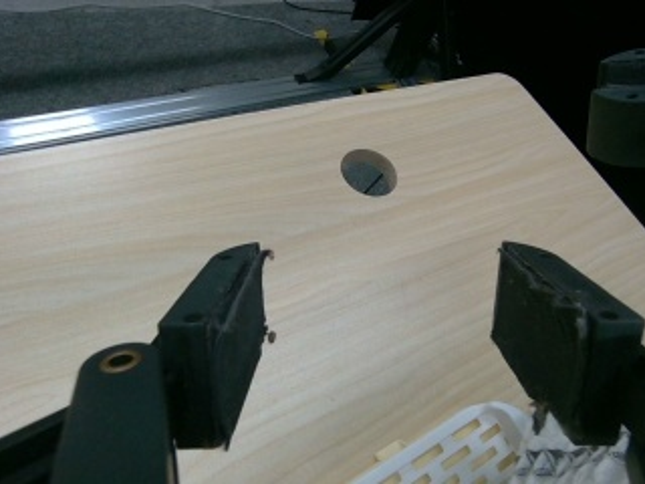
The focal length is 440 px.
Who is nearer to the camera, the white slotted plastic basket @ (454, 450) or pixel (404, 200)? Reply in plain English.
The white slotted plastic basket @ (454, 450) is closest.

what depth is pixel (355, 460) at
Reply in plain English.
The camera is 0.250 m from pixel (355, 460).

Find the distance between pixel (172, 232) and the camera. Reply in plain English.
0.296 m from the camera.

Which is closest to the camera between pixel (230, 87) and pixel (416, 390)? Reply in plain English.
I'd say pixel (416, 390).

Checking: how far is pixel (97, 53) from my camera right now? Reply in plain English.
It's about 1.182 m away.

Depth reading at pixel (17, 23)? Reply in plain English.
Roughly 1.166 m from the viewpoint.

